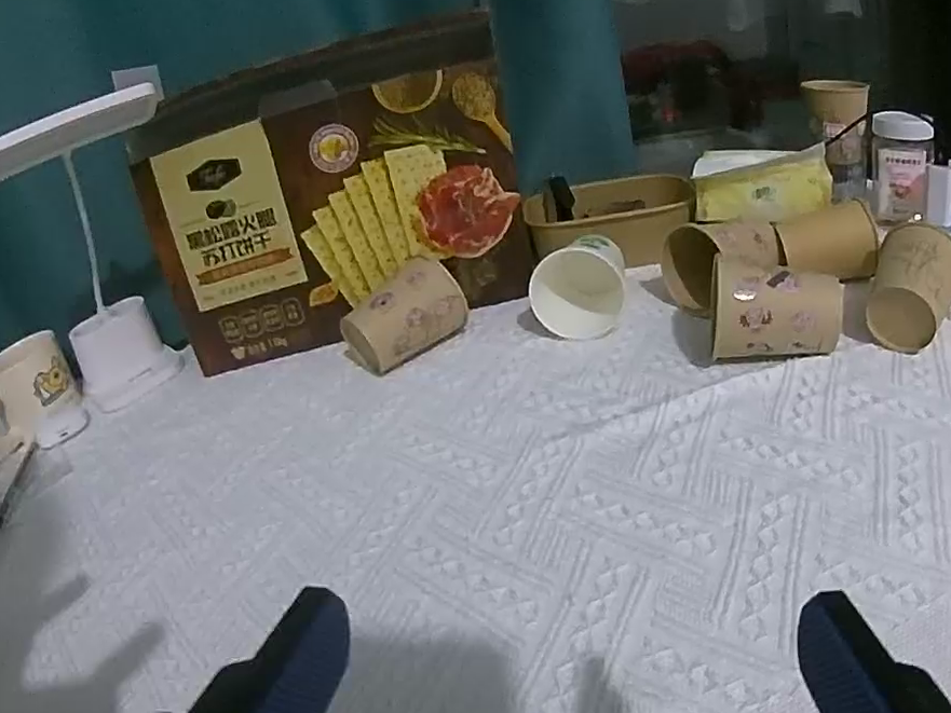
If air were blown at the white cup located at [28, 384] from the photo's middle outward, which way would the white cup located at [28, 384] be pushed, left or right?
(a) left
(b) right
(a)
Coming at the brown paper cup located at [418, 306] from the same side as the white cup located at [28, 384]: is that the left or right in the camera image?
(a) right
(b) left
(b)
